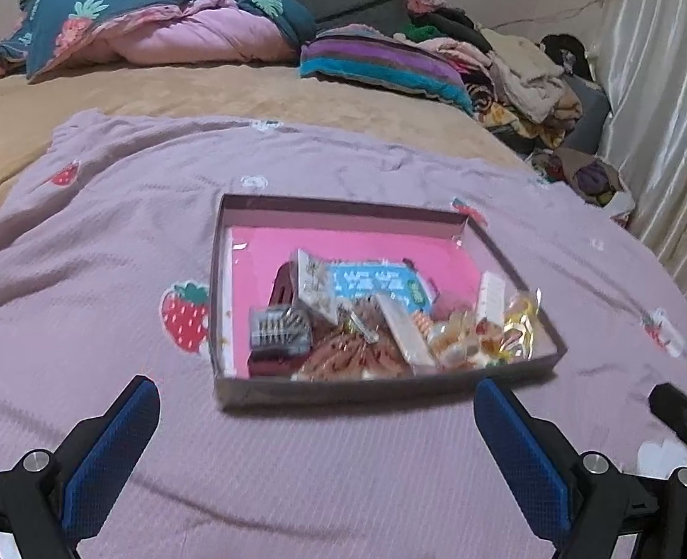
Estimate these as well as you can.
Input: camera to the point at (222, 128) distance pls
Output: 59.0 cm
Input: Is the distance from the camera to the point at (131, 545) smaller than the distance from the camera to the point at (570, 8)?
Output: yes
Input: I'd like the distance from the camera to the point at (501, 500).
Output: 22.8 cm
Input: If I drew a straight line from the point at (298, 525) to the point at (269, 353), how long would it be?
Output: 12.1 cm
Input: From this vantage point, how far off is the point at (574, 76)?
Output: 166.4 cm
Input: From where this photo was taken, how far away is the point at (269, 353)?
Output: 26.6 cm
